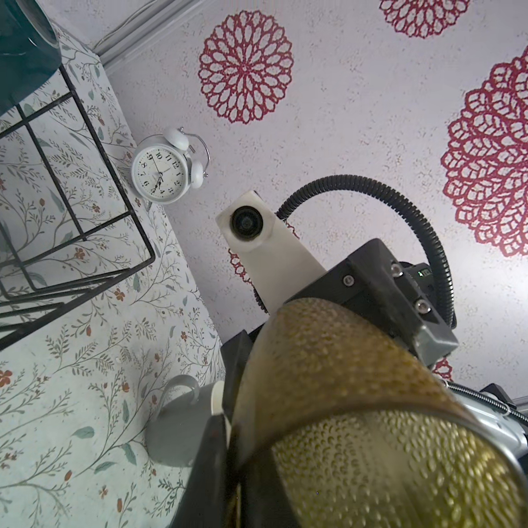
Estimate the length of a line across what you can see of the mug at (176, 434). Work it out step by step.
Real span: about 10.3 cm
Endpoints: (163, 464), (199, 387)
Apparent span = sqrt((199 - 163)^2 + (464 - 387)^2) = 85 px
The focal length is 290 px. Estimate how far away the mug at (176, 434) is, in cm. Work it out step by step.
Depth = focal length * real span / apparent span = 290 * 10.3 / 85 = 35.1 cm
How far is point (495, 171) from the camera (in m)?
0.579
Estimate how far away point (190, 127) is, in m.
0.684
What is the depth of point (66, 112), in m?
0.460
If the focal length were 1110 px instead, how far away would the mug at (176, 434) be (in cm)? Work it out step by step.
Depth = focal length * real span / apparent span = 1110 * 10.3 / 85 = 134.5 cm
